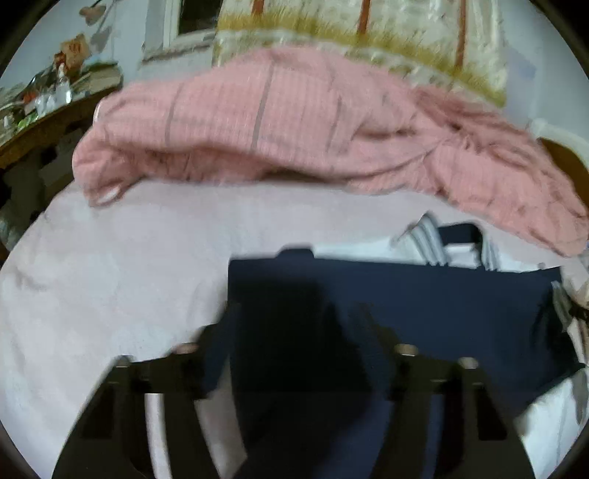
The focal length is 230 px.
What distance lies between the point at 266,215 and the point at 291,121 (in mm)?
132

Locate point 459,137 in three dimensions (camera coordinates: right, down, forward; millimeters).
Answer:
(460, -301, 447)

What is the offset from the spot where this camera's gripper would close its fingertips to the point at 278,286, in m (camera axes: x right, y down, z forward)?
(-0.012, -0.002, 0.046)

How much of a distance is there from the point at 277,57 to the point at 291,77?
215 millimetres

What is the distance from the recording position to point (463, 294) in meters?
0.186

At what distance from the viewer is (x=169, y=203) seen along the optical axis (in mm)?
288

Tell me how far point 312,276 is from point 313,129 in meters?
0.212

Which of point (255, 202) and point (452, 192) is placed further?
point (452, 192)

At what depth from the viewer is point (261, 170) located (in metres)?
0.331

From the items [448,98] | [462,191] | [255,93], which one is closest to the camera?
[255,93]

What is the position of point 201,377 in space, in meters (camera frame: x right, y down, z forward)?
(-0.031, 0.045, 0.063)

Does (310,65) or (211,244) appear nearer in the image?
(211,244)

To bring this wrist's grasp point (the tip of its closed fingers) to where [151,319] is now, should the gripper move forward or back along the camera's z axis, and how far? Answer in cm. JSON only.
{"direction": "forward", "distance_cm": 3.3}

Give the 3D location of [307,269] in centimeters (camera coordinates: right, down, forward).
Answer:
(1.2, 2.0, 19.0)

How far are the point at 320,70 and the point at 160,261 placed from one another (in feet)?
1.511

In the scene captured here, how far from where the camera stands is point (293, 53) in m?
0.370

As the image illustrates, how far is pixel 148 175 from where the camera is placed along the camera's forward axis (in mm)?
321

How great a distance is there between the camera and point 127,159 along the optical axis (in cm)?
25.8

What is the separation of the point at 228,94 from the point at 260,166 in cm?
12.0

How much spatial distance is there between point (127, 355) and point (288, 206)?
25.9 centimetres

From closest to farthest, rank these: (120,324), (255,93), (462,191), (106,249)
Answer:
(120,324)
(106,249)
(255,93)
(462,191)

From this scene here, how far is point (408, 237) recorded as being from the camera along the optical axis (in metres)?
0.247

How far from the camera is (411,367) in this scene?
0.060 m

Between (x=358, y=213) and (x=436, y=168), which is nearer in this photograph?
(x=358, y=213)

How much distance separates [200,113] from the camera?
0.228 meters

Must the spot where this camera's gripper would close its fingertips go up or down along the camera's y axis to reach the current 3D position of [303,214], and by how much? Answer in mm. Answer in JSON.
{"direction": "up", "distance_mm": 76}

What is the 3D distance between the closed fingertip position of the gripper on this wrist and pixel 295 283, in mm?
50
